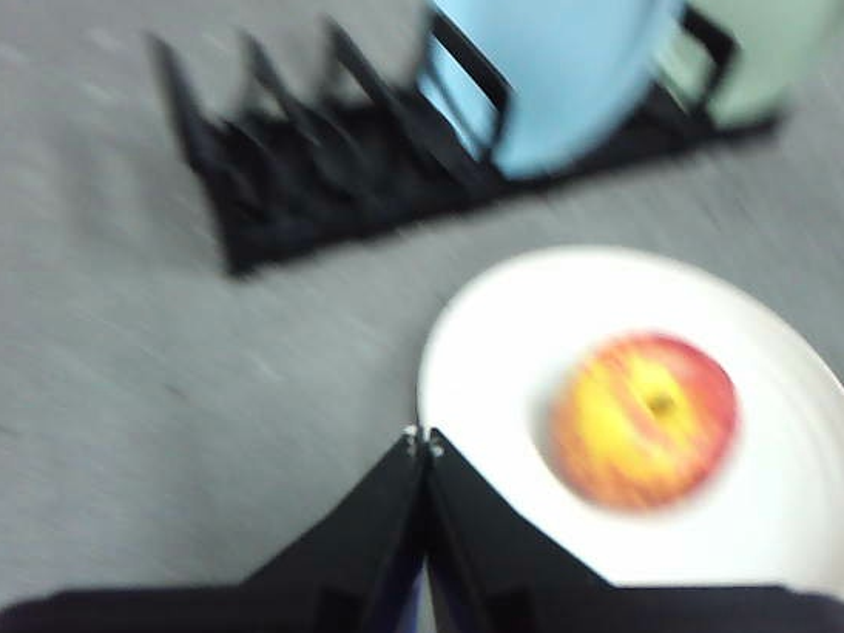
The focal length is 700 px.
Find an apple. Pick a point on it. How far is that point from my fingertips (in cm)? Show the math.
Where the fingertips would meet: at (423, 451), depth ~ 13.3 cm
Apple: at (647, 409), depth ~ 27.1 cm
Forward = object depth - fingertip depth = 27.1 - 13.3 = 13.8 cm
Right of the fingertips ~ 8.6 cm
Down from the fingertips ~ 1.2 cm
Total distance = sqrt(forward**2 + right**2 + down**2) = sqrt(13.8**2 + 8.6**2 + 1.2**2) = 16.3 cm
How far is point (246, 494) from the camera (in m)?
0.305
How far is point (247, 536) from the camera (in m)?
0.294
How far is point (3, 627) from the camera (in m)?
0.054
